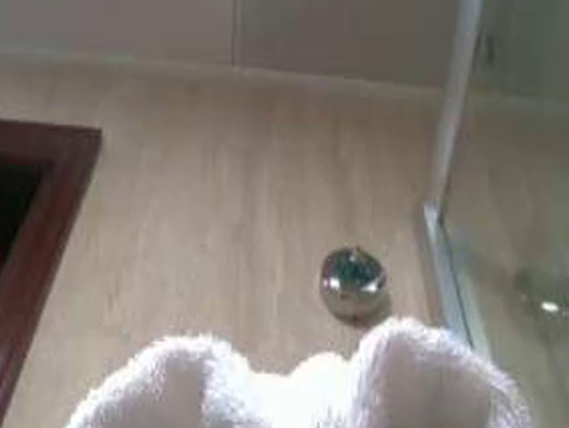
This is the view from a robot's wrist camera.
depth of pixel column 443, row 177: 0.89 m
depth reading for pixel column 147, row 161: 1.02 m
camera range to pixel column 57, row 260: 0.86 m
pixel column 204, row 107 depth from viewpoint: 1.14 m
